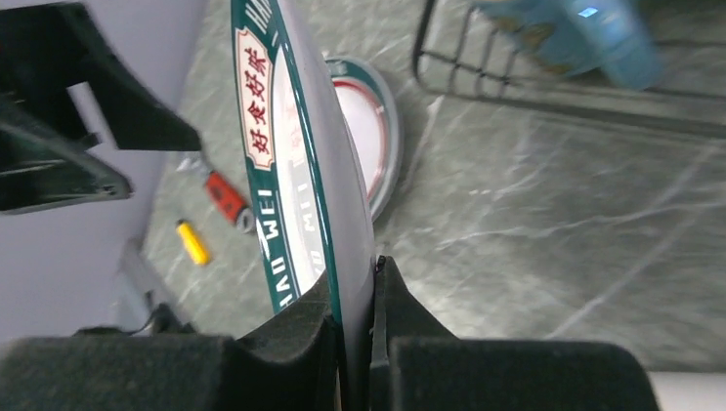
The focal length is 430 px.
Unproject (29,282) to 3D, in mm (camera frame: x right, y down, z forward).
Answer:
(-578, 134, 755)

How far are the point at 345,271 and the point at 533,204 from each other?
26.3cm

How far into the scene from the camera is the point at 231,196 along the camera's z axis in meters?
0.583

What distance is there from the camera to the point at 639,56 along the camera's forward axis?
0.198 m

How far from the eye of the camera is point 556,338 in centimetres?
30.3

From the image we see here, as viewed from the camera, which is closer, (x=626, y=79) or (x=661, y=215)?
(x=626, y=79)

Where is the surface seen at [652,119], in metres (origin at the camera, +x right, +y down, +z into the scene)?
(0.194, -0.058, 0.273)

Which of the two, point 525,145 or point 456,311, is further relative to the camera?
point 456,311

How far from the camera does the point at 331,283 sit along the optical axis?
0.316 feet

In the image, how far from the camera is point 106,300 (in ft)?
2.817

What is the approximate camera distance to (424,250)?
386 millimetres

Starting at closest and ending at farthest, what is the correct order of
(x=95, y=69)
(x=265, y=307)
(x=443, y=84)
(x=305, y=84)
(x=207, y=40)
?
(x=305, y=84)
(x=95, y=69)
(x=443, y=84)
(x=265, y=307)
(x=207, y=40)

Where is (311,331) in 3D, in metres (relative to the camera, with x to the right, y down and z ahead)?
(-0.010, 0.024, 0.080)

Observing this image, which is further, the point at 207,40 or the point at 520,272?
the point at 207,40

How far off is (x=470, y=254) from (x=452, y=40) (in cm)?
19.4

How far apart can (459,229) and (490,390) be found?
34.1cm

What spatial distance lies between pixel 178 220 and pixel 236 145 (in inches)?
7.68

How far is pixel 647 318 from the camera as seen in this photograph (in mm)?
266

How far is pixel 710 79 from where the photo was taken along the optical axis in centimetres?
25.4

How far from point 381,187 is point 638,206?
0.690ft

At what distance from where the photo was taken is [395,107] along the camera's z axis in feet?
1.294

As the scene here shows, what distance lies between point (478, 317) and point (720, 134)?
0.209 meters

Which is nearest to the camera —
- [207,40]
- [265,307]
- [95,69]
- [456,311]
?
[95,69]
